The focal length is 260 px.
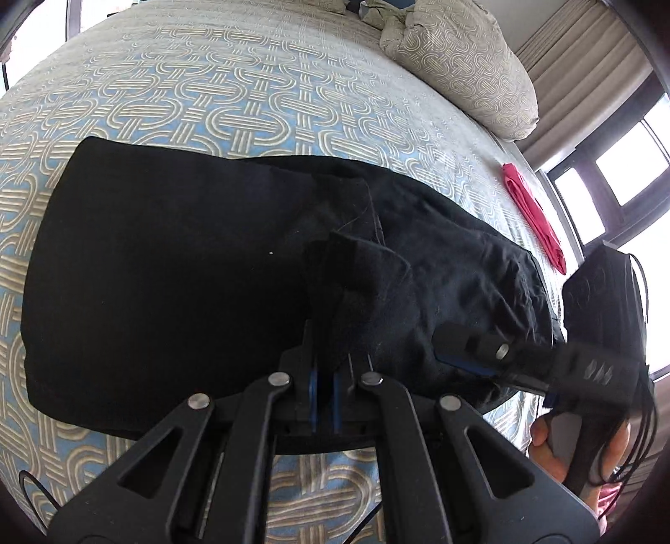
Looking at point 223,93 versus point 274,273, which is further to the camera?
point 223,93

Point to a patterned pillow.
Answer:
[468,62]

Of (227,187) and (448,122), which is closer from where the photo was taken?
(227,187)

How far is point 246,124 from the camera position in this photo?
20.9 centimetres

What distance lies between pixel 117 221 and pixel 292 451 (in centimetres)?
17.3

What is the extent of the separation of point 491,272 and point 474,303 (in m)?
0.07

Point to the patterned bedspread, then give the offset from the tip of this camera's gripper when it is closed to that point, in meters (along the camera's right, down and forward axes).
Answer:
[234, 91], offset (-0.102, -0.233, 0.095)

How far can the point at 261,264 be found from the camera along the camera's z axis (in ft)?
0.49

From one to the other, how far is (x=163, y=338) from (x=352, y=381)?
0.10 meters

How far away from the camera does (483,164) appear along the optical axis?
457 millimetres

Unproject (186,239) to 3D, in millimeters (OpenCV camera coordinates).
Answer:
(-84, -18, 138)

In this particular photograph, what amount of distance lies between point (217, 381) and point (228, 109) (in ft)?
0.79

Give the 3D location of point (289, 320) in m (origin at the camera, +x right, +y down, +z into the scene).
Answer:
(-0.021, 0.029, 0.145)

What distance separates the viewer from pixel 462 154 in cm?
40.9

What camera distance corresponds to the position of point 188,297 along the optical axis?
5.03 inches

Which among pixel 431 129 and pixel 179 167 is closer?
pixel 179 167

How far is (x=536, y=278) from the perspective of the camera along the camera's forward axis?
334 mm

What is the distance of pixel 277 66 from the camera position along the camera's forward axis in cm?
28.8

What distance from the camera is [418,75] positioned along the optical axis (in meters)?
0.59

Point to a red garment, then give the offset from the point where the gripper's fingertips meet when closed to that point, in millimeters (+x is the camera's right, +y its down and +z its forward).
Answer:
(534,214), offset (494, -168, 329)
